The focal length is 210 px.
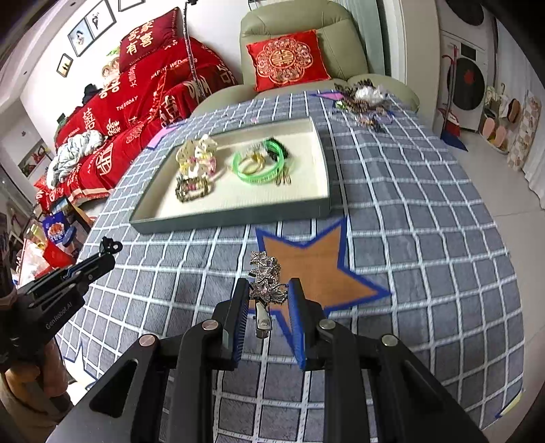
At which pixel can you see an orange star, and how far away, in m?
[317,262], 0.206 m

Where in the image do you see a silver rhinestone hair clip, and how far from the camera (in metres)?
(266, 276), 0.133 metres

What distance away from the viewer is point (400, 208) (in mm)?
216

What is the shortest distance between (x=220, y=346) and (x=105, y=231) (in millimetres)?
426

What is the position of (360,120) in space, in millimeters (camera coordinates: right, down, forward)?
(187, -223, 343)

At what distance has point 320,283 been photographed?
194mm

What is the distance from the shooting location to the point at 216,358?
6.1 cm

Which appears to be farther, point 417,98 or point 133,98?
point 133,98

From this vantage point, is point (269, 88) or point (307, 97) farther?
point (269, 88)

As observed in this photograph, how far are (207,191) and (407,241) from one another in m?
0.28

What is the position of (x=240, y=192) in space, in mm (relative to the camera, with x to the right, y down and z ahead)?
(-37, -57, 290)

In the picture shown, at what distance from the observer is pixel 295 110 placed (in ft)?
1.41

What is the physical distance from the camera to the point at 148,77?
1.16m

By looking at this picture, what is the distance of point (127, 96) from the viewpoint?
126.2cm

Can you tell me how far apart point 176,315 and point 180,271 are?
0.06 m

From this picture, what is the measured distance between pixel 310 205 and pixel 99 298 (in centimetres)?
34.9

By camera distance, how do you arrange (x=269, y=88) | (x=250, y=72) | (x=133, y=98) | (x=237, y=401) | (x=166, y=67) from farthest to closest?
(x=133, y=98) → (x=166, y=67) → (x=250, y=72) → (x=269, y=88) → (x=237, y=401)

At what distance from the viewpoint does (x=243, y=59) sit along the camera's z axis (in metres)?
1.01

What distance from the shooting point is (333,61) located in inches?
32.69
